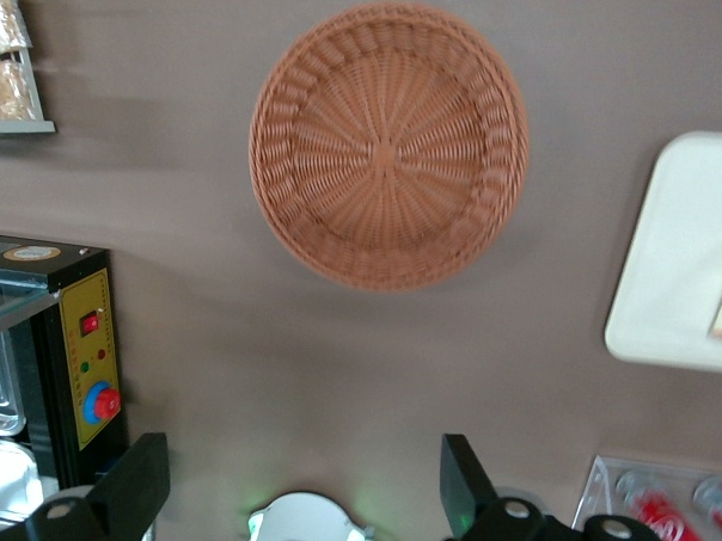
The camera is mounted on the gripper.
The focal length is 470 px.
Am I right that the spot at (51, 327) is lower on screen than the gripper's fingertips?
no
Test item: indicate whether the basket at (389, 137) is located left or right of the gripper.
right
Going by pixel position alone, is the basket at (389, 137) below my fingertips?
no
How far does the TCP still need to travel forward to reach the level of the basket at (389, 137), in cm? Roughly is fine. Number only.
40
